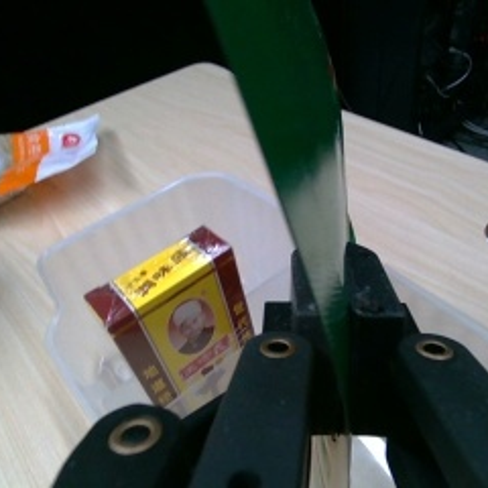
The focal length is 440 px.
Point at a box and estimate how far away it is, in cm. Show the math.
Pixel: (171, 310)
Opposite edges: (122, 352), (238, 277)
Size in pixels = sqrt((238 - 122)^2 + (352 - 277)^2) = 138 px
Real size ≈ 5.6 cm
Distance = focal length * real size / size in pixels = 440 * 5.6 / 138 = 17.9 cm
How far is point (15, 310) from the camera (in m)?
0.34
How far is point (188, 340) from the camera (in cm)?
19.4
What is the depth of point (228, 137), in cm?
51.1
